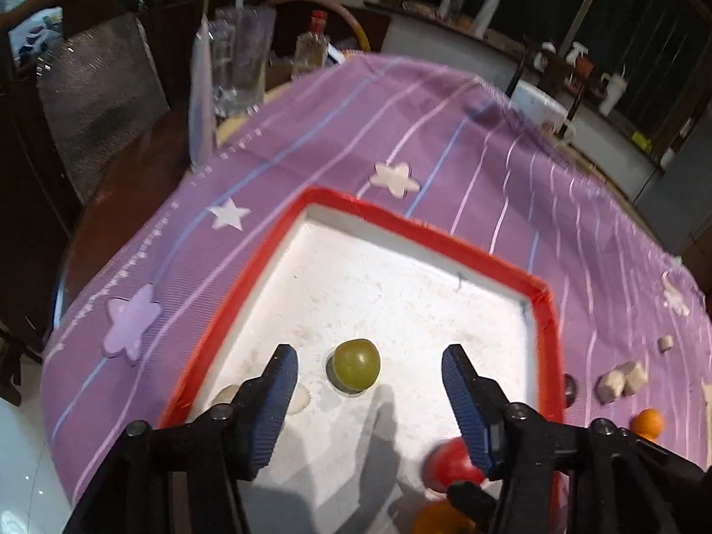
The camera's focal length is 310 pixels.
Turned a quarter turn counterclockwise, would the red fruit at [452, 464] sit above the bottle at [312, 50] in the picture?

yes

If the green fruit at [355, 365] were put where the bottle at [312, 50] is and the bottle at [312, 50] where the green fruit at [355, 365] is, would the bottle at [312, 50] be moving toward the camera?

yes

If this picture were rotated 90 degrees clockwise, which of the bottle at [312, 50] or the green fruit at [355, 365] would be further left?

the green fruit

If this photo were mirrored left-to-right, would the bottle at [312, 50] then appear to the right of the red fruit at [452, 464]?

yes

